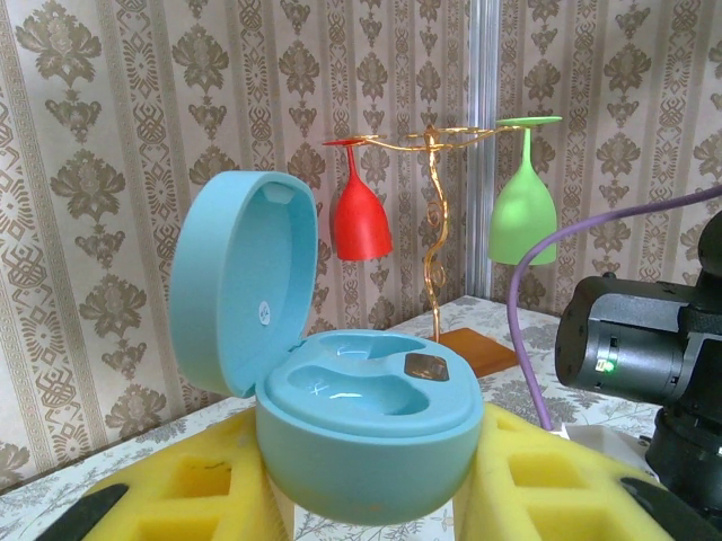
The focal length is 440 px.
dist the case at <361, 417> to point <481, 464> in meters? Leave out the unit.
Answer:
0.022
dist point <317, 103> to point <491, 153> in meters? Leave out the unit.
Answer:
0.417
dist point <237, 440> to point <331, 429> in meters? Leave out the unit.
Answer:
0.022
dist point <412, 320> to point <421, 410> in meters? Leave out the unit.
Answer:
0.768
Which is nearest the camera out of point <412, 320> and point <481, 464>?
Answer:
point <481, 464>
